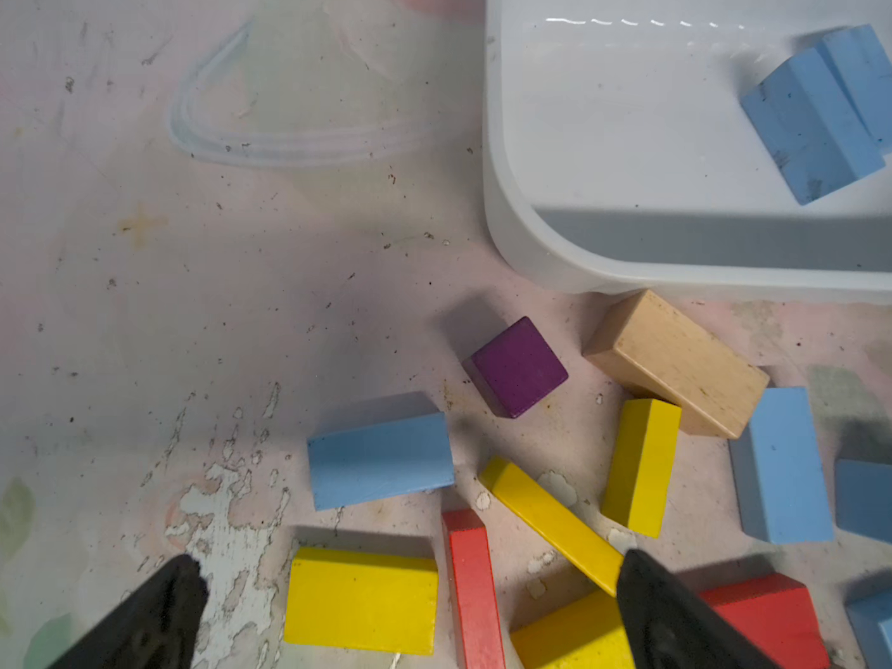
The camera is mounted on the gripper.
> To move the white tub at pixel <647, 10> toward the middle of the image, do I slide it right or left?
left
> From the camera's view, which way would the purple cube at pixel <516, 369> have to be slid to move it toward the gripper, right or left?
left
